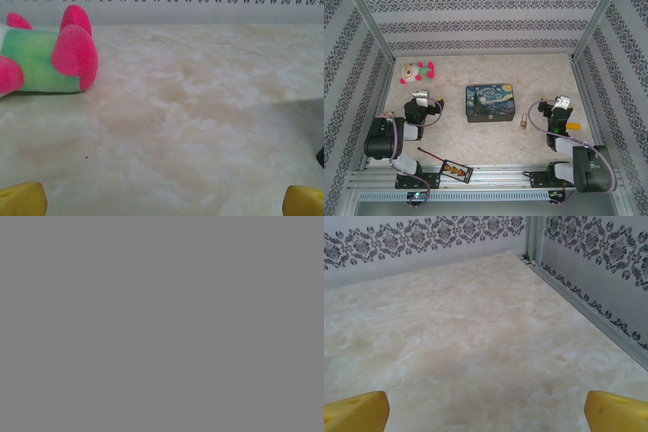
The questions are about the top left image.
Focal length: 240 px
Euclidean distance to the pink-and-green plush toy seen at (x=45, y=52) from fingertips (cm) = 19.1
